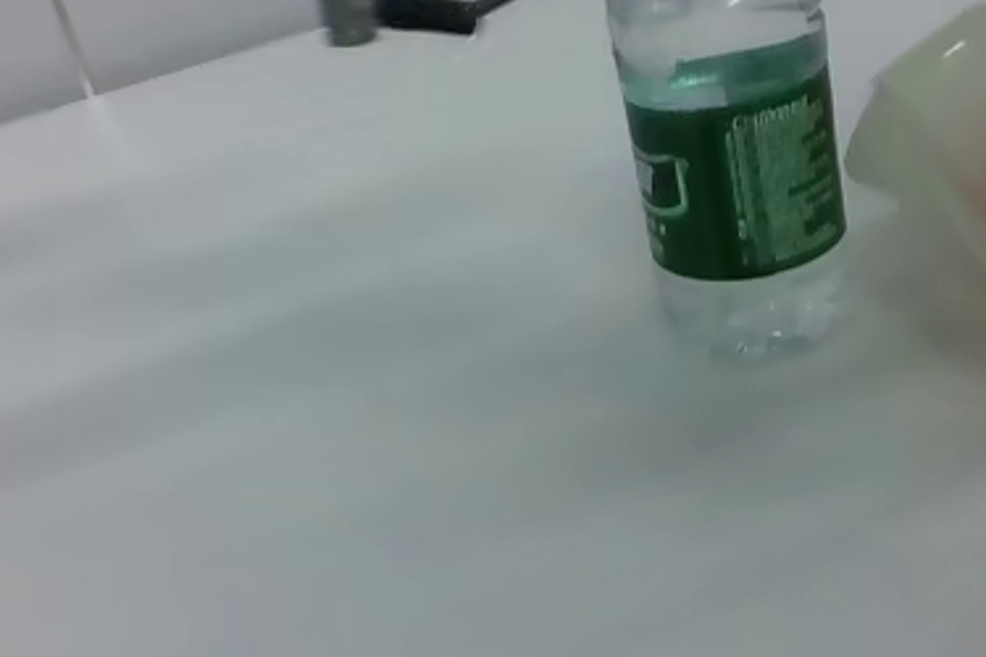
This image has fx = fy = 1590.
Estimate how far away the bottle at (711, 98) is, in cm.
44.2
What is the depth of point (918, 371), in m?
0.45
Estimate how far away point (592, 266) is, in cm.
54.6
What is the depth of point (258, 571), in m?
0.42
